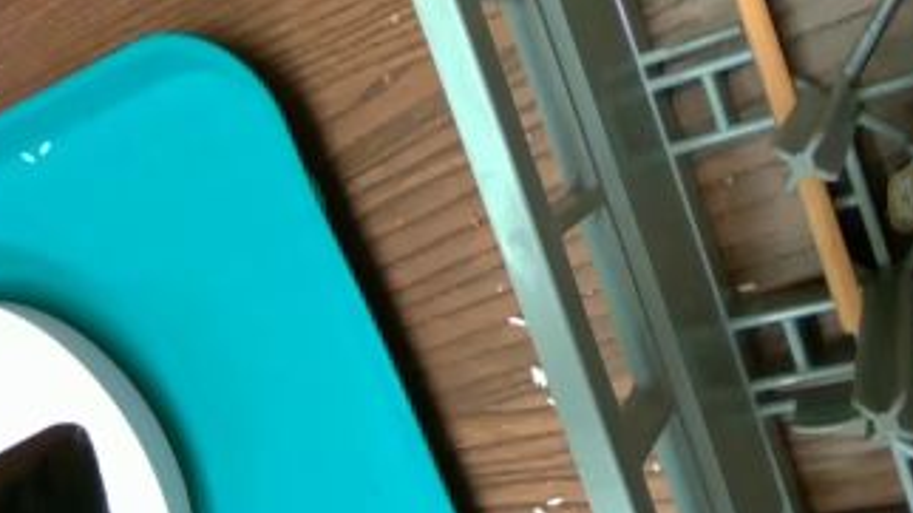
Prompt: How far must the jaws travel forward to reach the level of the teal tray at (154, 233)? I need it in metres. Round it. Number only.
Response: 0.24

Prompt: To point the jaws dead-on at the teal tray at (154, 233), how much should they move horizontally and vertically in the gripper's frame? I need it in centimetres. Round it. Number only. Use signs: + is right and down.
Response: (-15, 11)

